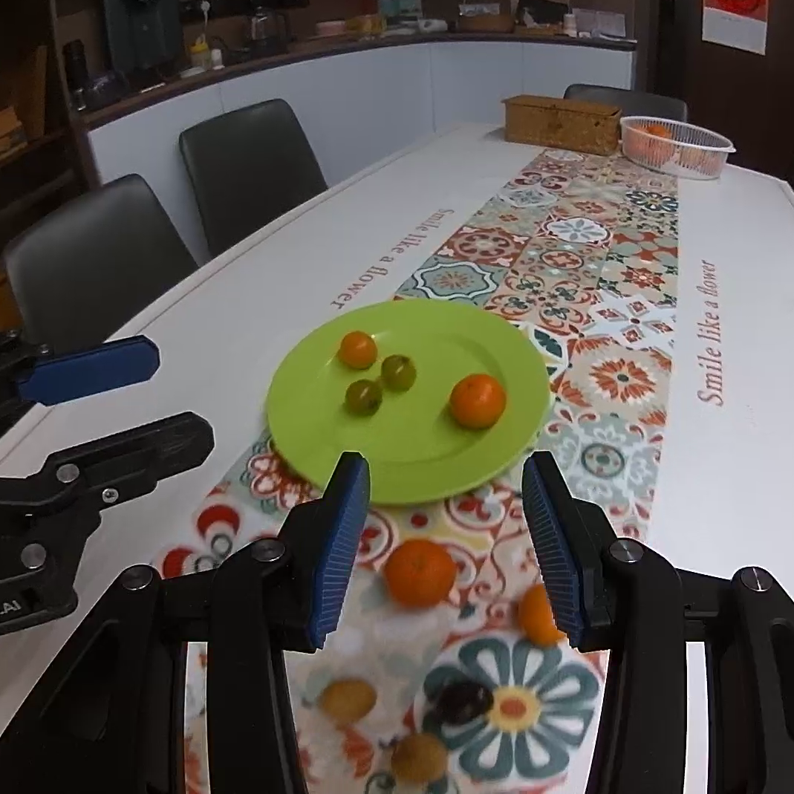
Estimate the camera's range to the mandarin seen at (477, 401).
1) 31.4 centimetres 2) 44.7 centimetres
1)
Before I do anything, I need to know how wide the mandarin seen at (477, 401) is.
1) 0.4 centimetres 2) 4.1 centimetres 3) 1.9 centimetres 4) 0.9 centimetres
2)
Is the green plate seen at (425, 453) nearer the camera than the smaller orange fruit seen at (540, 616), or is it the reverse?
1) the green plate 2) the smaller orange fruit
2)
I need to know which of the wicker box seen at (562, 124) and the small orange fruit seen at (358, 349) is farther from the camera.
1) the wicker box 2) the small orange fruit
1)
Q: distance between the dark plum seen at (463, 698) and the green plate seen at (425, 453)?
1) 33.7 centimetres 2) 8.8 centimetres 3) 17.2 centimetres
3)
